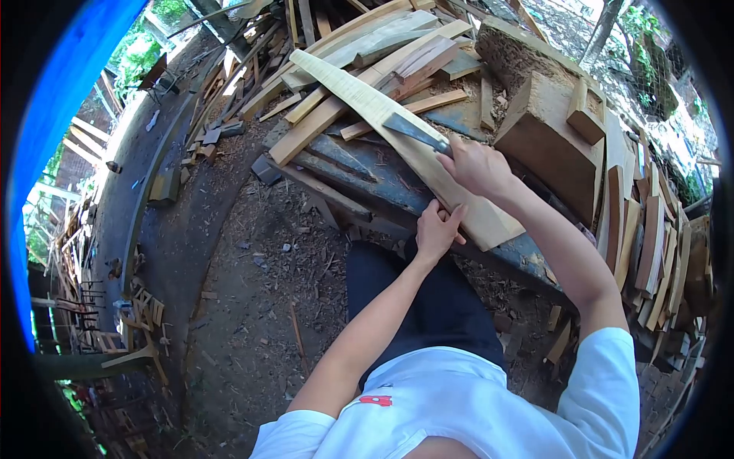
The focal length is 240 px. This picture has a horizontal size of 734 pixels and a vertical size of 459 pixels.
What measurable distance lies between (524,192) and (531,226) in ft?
0.146

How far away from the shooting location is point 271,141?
535mm

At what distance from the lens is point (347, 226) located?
1087 mm

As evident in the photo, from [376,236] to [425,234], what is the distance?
2.253 ft

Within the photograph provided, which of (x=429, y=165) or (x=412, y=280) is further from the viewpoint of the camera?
(x=429, y=165)

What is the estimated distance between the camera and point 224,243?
46.19 inches

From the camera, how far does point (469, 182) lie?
0.317 m

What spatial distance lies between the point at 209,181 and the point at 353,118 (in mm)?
1267

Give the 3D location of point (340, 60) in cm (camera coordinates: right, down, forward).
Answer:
(-7.7, -45.0, 50.0)

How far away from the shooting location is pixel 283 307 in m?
1.117

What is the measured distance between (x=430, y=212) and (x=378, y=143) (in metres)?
0.186

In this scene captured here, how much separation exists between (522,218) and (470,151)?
12.6 cm

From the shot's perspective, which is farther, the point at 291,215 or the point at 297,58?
the point at 291,215

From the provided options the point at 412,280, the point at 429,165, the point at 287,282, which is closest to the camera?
the point at 412,280

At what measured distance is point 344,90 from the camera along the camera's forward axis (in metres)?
0.443

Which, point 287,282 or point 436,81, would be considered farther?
point 287,282

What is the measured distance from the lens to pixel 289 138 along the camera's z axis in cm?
49.0

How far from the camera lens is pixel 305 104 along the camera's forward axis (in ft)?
1.488

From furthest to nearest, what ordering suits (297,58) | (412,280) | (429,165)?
1. (297,58)
2. (429,165)
3. (412,280)

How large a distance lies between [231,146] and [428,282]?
144.0 cm

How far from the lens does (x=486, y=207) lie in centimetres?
39.4

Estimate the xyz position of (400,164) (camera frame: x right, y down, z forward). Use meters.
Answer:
(0.064, -0.136, 0.471)

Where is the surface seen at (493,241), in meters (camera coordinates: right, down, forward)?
(0.229, 0.021, 0.393)
